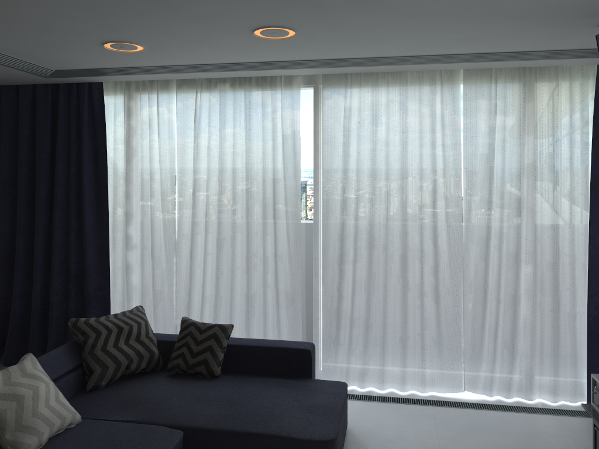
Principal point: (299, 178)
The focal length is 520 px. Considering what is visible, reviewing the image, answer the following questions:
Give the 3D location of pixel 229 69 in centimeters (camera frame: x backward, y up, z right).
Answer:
(-397, 84, -54)

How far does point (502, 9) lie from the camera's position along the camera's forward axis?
8.52 ft

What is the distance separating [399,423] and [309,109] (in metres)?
2.51

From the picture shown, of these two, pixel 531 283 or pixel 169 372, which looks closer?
pixel 169 372

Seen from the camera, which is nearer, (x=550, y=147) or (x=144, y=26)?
(x=144, y=26)

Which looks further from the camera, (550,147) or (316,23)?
(550,147)

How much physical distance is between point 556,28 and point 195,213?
301 centimetres

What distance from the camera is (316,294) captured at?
4365mm

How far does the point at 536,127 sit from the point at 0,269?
4745 mm

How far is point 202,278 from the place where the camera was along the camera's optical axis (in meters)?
4.45

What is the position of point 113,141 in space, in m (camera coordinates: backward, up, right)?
(-4.61, 0.33, -1.66)

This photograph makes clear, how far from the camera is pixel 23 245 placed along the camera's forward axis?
4657 mm

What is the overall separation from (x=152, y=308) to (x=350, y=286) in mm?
1773

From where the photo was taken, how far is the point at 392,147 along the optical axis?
417 centimetres

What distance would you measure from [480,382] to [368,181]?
5.86 feet

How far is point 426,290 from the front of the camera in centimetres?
410

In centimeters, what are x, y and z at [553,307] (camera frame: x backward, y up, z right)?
(-389, -98, 192)

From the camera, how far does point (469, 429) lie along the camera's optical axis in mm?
3499

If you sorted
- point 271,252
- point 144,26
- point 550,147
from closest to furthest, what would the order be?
1. point 144,26
2. point 550,147
3. point 271,252

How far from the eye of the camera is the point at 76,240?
15.2 feet

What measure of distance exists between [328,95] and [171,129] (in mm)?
1409

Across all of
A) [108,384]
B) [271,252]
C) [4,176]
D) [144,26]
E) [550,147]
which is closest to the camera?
[144,26]

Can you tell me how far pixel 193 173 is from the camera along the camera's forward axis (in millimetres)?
4417
